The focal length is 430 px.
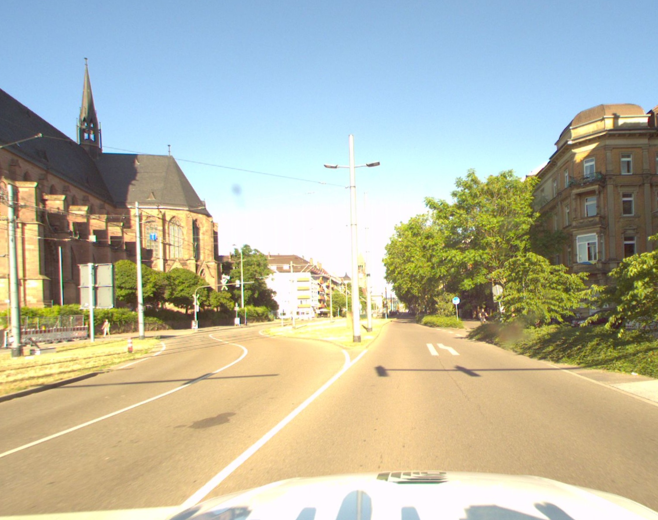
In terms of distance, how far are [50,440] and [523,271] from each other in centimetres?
1569

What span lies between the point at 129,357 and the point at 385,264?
2345 inches

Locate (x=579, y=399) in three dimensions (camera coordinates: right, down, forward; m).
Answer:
(4.33, 2.35, 6.54)

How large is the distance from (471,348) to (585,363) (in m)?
6.61

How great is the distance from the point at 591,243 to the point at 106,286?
126 ft

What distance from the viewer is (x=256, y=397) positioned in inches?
325

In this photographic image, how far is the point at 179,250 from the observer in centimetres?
8264

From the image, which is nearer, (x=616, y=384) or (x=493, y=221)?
(x=616, y=384)

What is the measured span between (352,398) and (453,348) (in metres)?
10.4

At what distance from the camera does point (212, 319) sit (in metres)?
69.2

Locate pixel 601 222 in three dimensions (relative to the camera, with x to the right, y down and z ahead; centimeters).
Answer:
(2260, -326, 3240)

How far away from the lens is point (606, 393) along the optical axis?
6.87 metres

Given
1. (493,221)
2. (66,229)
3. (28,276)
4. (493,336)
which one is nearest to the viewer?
(493,336)

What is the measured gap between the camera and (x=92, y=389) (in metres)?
11.4

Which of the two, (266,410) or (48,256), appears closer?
(266,410)

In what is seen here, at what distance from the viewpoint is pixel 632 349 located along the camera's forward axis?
897 centimetres

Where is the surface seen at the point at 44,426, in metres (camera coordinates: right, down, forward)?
(-4.38, 2.63, 7.41)

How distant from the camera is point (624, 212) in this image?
32.7m

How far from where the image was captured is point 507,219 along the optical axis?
3557 centimetres

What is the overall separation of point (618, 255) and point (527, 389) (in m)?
32.3

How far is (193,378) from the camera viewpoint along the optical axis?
11.9 m

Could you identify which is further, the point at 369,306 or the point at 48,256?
the point at 48,256

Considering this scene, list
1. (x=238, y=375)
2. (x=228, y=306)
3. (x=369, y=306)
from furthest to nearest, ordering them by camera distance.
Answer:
1. (x=228, y=306)
2. (x=369, y=306)
3. (x=238, y=375)
